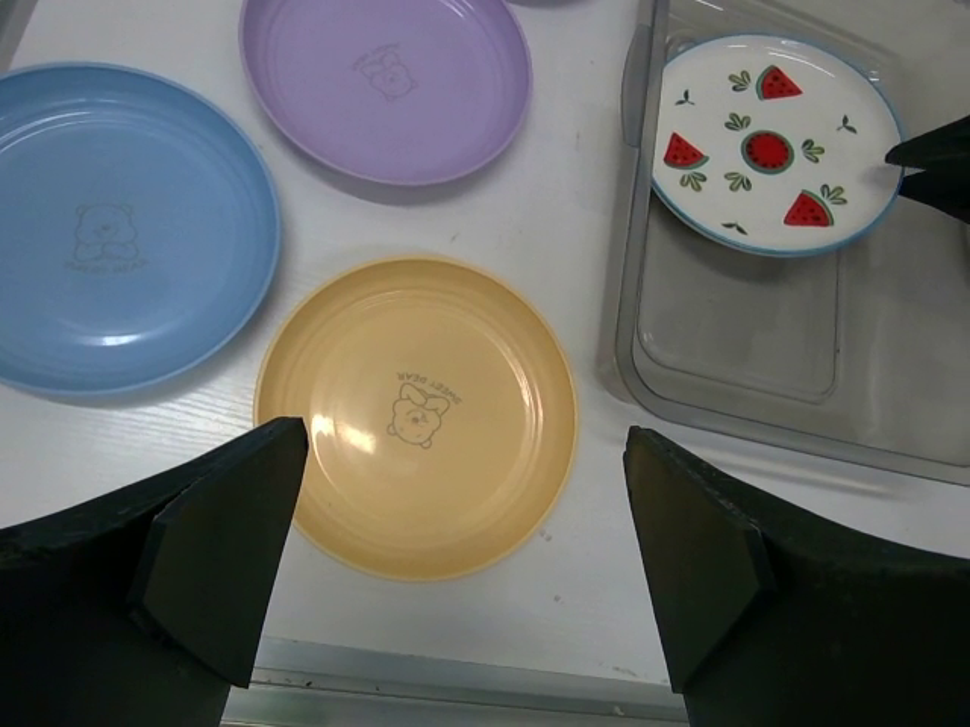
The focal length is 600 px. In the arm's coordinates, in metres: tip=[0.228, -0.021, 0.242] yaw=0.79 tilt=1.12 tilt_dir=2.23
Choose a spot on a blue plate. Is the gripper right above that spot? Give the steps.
Blue plate: pixel (114, 227)
Where the gripper would land: (372, 475)
Error right in the image ≈ -0.161 m
Error up in the image ≈ 0.141 m
Image right, in the arm's axes = (cos(yaw), sin(yaw)) = (cos(0.79), sin(0.79)) = (0.704, 0.710)
Image up, in the arm's axes = (-sin(yaw), cos(yaw)) = (-0.710, 0.704)
Move = error right × image right + error up × image up = -0.161 × (0.704, 0.710) + 0.141 × (-0.710, 0.704) = (-0.213, -0.015) m
New position = tip + move = (0.228, -0.021) + (-0.213, -0.015) = (0.015, -0.036) m
Length of the move = √((-0.213)² + (-0.015)²) = 0.214 m
Lined up (within 0.02 m)? 0.214 ≥ 0.02, so no
